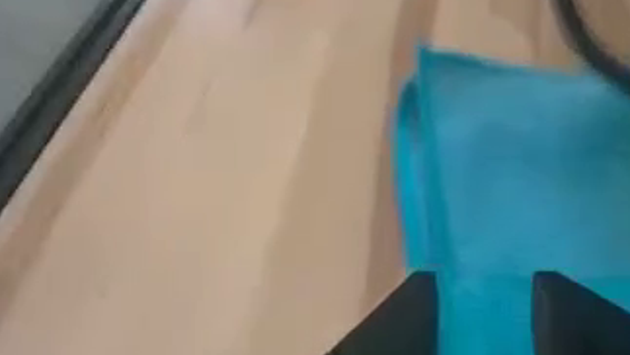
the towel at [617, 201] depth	19 cm.
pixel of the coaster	Not in frame.
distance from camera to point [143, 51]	29 cm.
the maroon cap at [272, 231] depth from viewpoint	No maroon cap in view.
